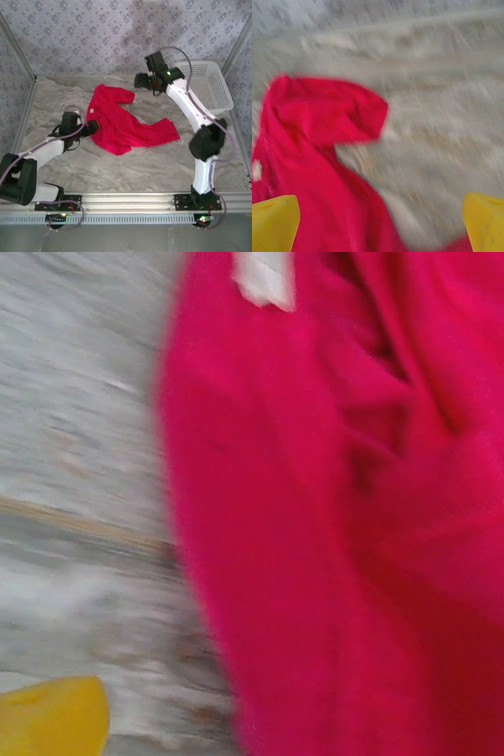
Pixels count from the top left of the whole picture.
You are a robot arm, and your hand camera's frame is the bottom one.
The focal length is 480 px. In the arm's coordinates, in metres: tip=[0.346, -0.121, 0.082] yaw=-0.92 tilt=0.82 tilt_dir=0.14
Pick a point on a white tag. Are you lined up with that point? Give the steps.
White tag: at (265, 271)
Where the gripper would land if lowered straight down: (237, 684)
Error right in the picture: about 0.004 m
Error up in the picture: about 0.140 m
Picture right, in the arm's axes = (cos(yaw), sin(yaw)) = (cos(-0.92), sin(-0.92)) = (0.606, -0.796)
Picture up, in the arm's axes = (-sin(yaw), cos(yaw)) = (0.796, 0.606)
Move = error right * picture right + error up * picture up = 0.004 * (0.606, -0.796) + 0.140 * (0.796, 0.606) = (0.114, 0.082) m
New position = tip + move = (0.346, -0.121) + (0.114, 0.082) = (0.460, -0.039) m
Distance to move = sqrt(0.114^2 + 0.082^2) = 0.140 m
Lined up (within 0.02 m)? 0.140 >= 0.02, so no
